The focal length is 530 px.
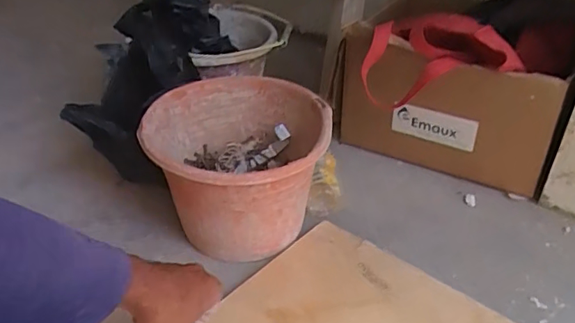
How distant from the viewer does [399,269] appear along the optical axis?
0.774m

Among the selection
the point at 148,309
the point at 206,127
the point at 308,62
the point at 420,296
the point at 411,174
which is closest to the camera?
the point at 148,309

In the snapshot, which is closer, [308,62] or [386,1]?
[386,1]

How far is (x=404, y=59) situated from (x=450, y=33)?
0.270 ft

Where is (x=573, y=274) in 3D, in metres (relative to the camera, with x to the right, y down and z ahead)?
(0.415, 0.164, 0.773)

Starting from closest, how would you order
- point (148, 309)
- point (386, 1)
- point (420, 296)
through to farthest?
point (148, 309)
point (420, 296)
point (386, 1)

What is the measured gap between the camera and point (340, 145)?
102.7 centimetres

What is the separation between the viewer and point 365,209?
34.70 inches

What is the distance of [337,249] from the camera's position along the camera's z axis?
0.801 m

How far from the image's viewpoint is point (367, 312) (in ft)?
2.294

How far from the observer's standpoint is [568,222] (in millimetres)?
870

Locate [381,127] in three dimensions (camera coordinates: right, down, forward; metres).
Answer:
(0.176, -0.063, 0.992)

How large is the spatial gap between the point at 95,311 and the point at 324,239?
43.7cm

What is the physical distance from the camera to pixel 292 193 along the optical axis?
723 mm

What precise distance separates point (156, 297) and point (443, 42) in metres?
0.594

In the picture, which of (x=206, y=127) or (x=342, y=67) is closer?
(x=206, y=127)

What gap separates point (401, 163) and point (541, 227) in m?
0.259

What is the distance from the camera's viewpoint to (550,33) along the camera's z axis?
994 mm

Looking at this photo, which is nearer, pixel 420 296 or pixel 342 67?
pixel 420 296

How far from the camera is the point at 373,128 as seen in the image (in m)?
1.003

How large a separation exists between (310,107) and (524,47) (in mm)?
465

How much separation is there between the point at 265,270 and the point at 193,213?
13.8 centimetres

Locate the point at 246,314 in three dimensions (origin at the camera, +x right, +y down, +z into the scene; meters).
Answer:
(-0.053, 0.195, 0.679)
